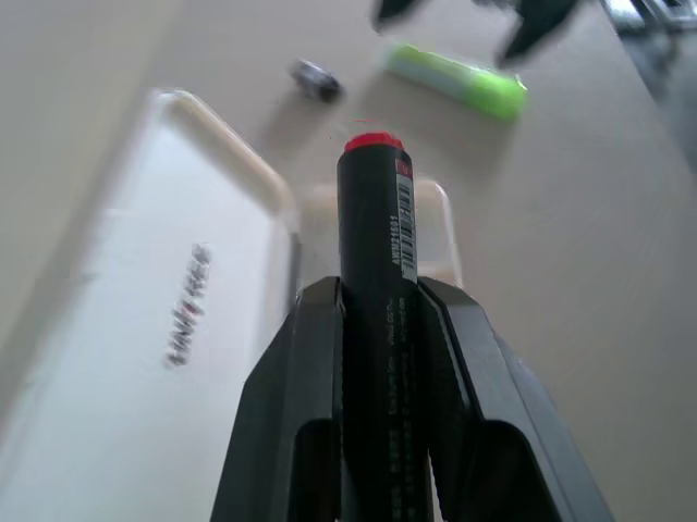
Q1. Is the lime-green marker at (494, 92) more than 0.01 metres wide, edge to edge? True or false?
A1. true

